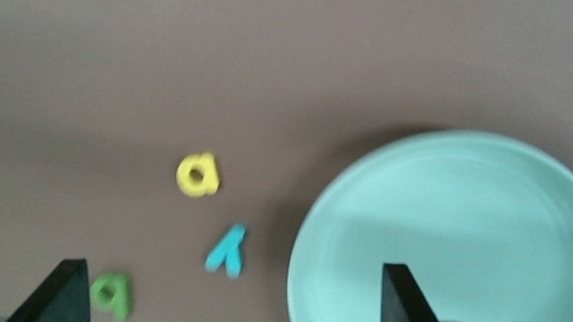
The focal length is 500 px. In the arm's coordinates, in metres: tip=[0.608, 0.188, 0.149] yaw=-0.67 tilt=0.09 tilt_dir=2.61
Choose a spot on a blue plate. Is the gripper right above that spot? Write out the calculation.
Blue plate: pixel (510, 249)
Going straight down, the gripper lands at: (274, 154)
Offset right in the picture ≈ 0.150 m
Offset up in the picture ≈ -0.060 m
Picture right, in the arm's axes = (cos(yaw), sin(yaw)) = (cos(-0.67), sin(-0.67)) = (0.784, -0.621)
Picture up, in the arm's axes = (-sin(yaw), cos(yaw)) = (0.621, 0.784)
Move = offset right · picture right + offset up · picture up = 0.150 · (0.784, -0.621) + (-0.060) · (0.621, 0.784) = (0.080, -0.140) m
Target = tip + move = (0.608, 0.188) + (0.080, -0.140) = (0.688, 0.048) m
Distance to move = √(0.080² + (-0.140)²) = 0.161 m
Lined up (within 0.02 m)? 0.161 ≥ 0.02, so no
